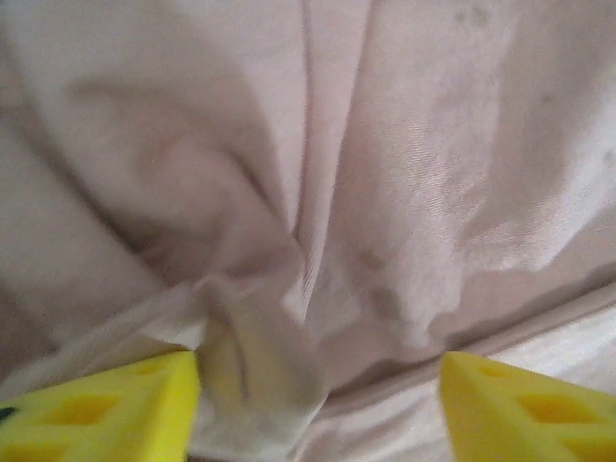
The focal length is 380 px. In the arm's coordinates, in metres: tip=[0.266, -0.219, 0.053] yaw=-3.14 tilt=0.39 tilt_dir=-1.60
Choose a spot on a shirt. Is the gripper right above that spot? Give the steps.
Shirt: at (251, 357)
Where the gripper would land: (318, 373)
Gap right in the picture ~ -0.015 m
Gap up in the picture ~ 0.007 m
Picture right, in the arm's axes = (cos(yaw), sin(yaw)) = (cos(-3.14), sin(-3.14)) = (-1.000, -0.002)
Picture up, in the arm's axes = (-sin(yaw), cos(yaw)) = (0.002, -1.000)
Move = gap right * picture right + gap up * picture up = -0.015 * (-1.000, -0.002) + 0.007 * (0.002, -1.000) = (0.015, -0.007) m
Goal = tip + move = (0.266, -0.219) + (0.015, -0.007) = (0.281, -0.226) m
Length of the move = sqrt(0.015**2 + (-0.007)**2) = 0.017 m
Lined up (within 0.02 m)? 0.017 < 0.02, so yes
